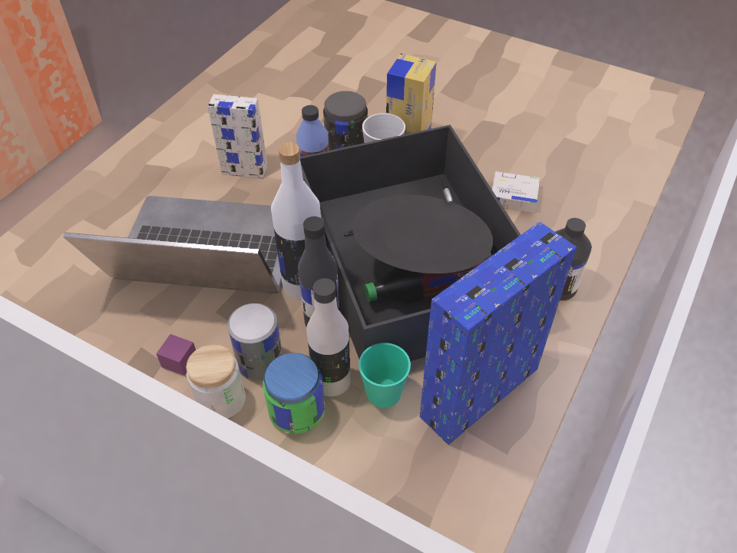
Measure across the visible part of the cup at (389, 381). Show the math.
True span: about 9.5 cm
Opposite edges: (378, 343), (395, 403)
Span in the image = sqrt((395 - 378)^2 + (403 - 343)^2) = 62 px
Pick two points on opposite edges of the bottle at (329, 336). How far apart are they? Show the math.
True span: about 5.7 cm
Opposite edges: (307, 338), (348, 335)
Span in the image = sqrt((348 - 307)^2 + (338 - 335)^2) = 41 px
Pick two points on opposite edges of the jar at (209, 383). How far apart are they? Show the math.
True span: about 7.2 cm
Opposite edges: (191, 390), (240, 374)
Span in the image = sqrt((240 - 191)^2 + (390 - 374)^2) = 52 px
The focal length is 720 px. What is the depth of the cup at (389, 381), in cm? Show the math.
Depth = focal length * true span / span in the image = 720 * 9.5 / 62 = 110.3 cm
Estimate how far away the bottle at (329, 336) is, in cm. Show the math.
Depth = focal length * true span / span in the image = 720 * 5.7 / 41 = 100.1 cm
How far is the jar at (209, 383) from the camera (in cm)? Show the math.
Depth = focal length * true span / span in the image = 720 * 7.2 / 52 = 99.7 cm
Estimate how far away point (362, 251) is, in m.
1.300
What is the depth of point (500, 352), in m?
0.965
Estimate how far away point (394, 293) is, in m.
1.182
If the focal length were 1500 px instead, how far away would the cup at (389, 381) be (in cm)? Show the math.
Depth = focal length * true span / span in the image = 1500 * 9.5 / 62 = 229.8 cm
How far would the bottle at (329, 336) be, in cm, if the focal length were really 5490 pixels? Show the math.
Depth = focal length * true span / span in the image = 5490 * 5.7 / 41 = 763.2 cm
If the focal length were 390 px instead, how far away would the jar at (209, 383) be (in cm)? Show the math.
Depth = focal length * true span / span in the image = 390 * 7.2 / 52 = 54.0 cm
